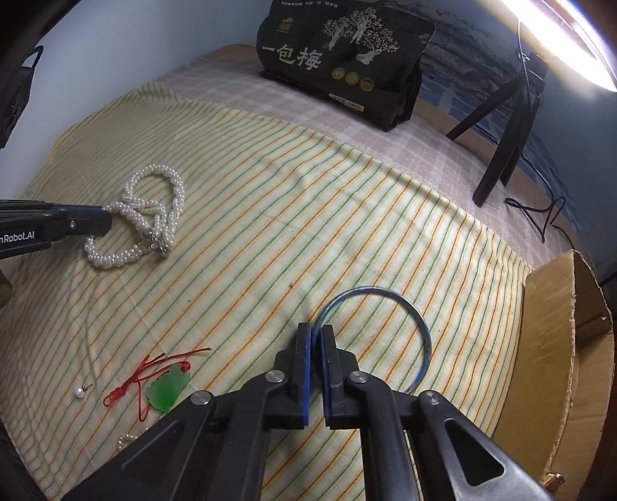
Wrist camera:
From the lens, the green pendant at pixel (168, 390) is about 9.5 cm away.
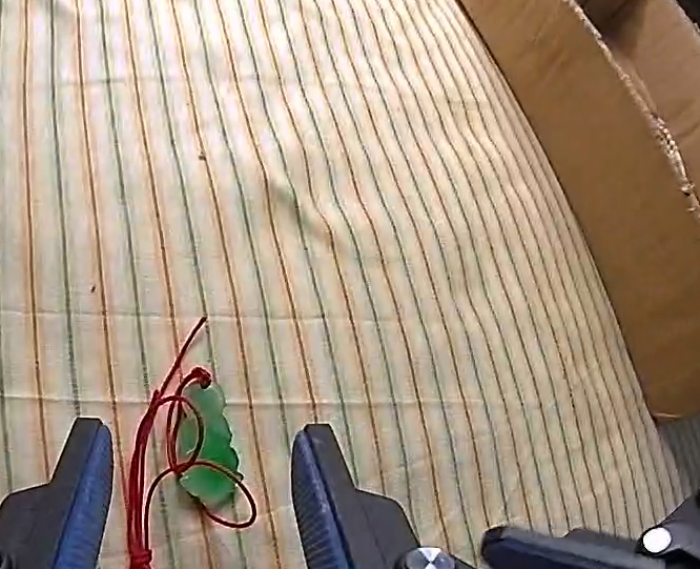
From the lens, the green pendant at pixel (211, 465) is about 15.9 cm away.
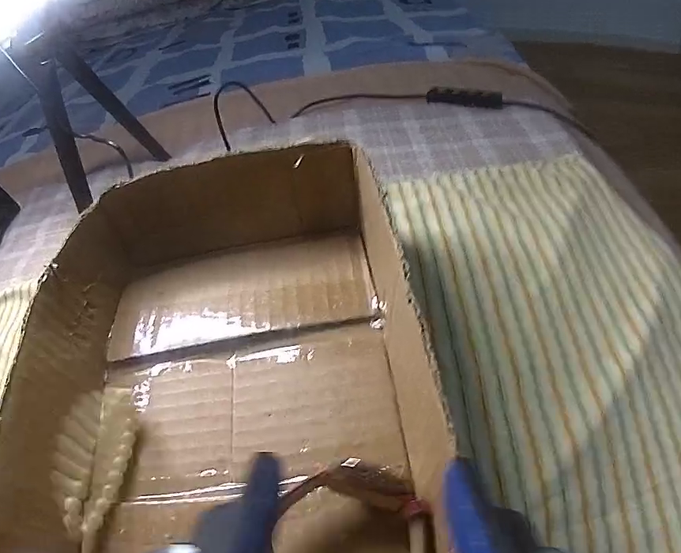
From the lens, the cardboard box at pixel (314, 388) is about 22.4 cm away.
